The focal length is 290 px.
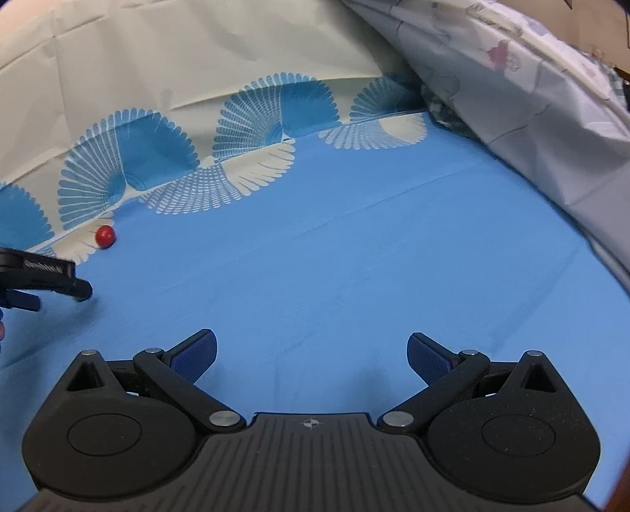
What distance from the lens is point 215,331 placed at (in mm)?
226

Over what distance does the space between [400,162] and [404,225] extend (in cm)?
16.0

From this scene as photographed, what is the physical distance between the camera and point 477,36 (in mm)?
322

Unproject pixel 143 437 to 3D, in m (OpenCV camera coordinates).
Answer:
(-0.034, 0.035, 0.045)

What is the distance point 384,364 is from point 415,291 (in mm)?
74

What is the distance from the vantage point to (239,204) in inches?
14.20

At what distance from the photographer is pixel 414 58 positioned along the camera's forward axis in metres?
0.484

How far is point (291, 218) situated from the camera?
32.8cm

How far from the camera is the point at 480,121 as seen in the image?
1.466 ft

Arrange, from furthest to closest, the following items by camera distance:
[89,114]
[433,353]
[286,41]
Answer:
1. [286,41]
2. [89,114]
3. [433,353]

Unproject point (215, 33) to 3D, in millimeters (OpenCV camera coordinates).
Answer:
(-165, -394, 367)

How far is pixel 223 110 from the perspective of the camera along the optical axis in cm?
43.4

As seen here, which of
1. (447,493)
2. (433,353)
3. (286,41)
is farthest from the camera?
(286,41)

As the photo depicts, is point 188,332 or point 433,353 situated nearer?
point 433,353

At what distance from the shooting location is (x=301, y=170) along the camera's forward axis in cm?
41.2

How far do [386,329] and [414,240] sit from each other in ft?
0.364

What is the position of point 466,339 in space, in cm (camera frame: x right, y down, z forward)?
(11.7, 5.7, 19.7)

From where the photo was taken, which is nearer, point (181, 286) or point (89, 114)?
point (181, 286)

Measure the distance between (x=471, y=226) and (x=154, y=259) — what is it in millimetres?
357

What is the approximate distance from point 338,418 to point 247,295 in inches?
7.98

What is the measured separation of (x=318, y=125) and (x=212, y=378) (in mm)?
512

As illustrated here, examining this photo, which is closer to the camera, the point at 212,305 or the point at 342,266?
the point at 212,305

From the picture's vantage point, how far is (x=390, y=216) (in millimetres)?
317
